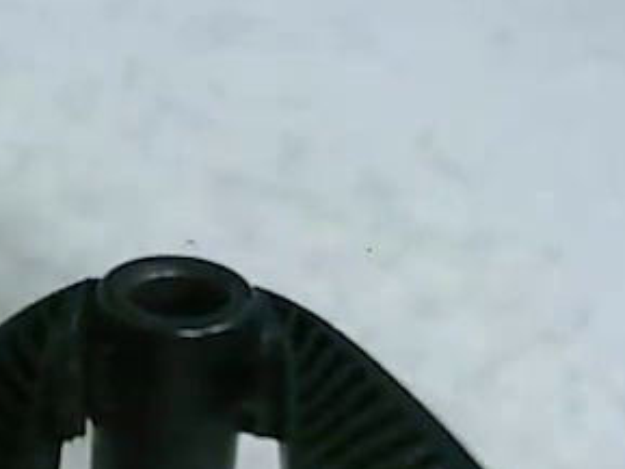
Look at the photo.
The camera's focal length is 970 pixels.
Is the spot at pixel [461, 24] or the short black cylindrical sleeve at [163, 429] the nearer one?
The short black cylindrical sleeve at [163, 429]
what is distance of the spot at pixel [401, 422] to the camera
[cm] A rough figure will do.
11 centimeters
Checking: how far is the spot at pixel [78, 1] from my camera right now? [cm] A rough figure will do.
27 centimeters
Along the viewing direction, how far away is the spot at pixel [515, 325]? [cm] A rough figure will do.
25 centimeters
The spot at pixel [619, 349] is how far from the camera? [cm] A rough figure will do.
25 centimeters
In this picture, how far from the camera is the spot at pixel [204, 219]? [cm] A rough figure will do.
24 centimeters
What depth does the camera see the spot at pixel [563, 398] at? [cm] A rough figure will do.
24 centimeters
